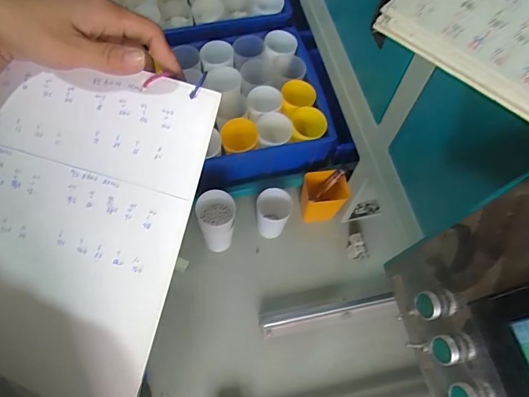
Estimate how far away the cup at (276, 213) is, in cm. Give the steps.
Edges: (273, 187), (273, 239)
Real size ≈ 9.8 cm
Size in the image = 239 - 187 = 52 px
Focal length ≈ 410 px
Depth = focal length · real size / size in the image = 410 · 9.8 / 52 = 77.3 cm
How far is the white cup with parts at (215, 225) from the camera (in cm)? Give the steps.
Edges: (215, 190), (215, 252)
Real size ≈ 11.2 cm
Size in the image = 252 - 190 = 62 px
Depth = focal length · real size / size in the image = 410 · 11.2 / 62 = 74.1 cm
